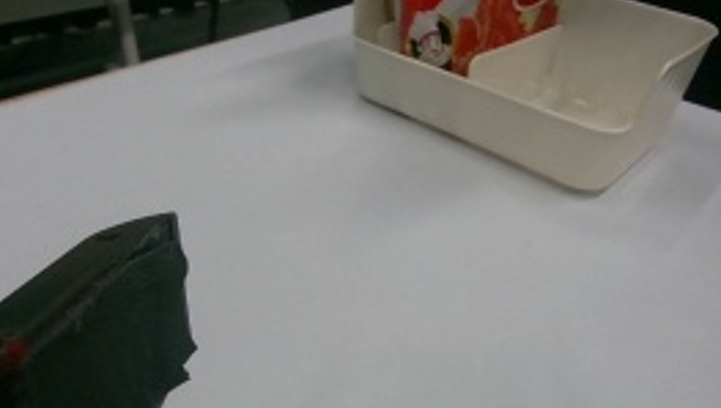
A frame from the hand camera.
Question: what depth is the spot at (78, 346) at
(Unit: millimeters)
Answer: around 69 millimeters

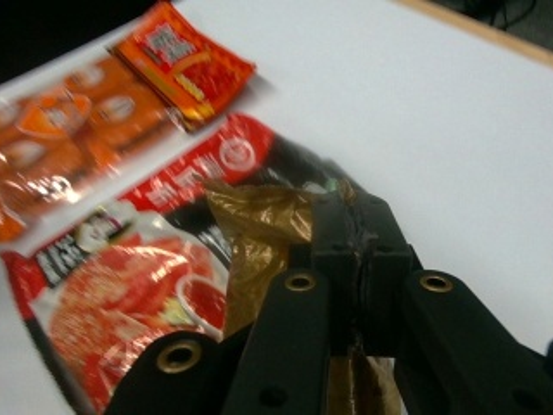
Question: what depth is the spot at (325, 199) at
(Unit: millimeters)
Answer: around 106 millimeters

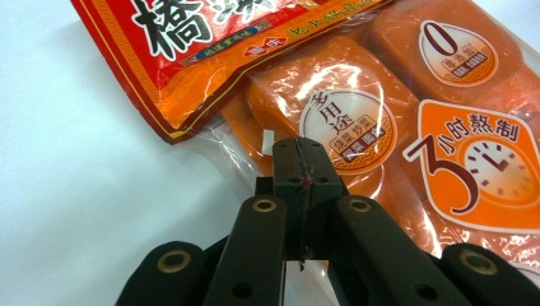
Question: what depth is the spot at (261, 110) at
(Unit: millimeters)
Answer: around 104 millimeters

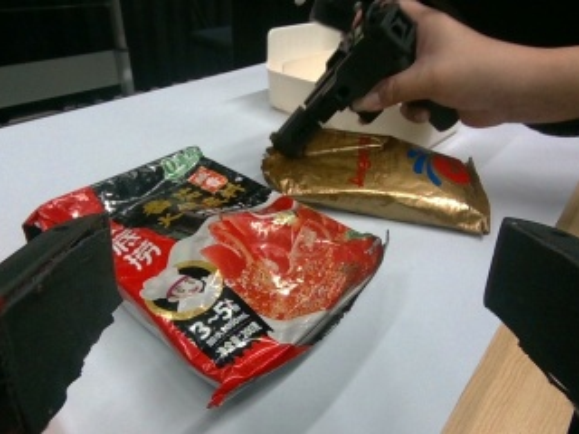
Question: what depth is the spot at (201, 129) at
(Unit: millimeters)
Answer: around 449 millimeters

